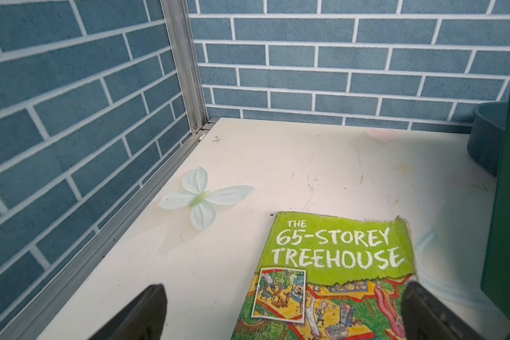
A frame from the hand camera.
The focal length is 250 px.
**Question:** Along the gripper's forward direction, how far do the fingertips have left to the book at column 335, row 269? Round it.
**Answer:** Around 8 cm.

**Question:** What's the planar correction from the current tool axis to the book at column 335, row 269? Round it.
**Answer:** Right 4 cm, down 9 cm.

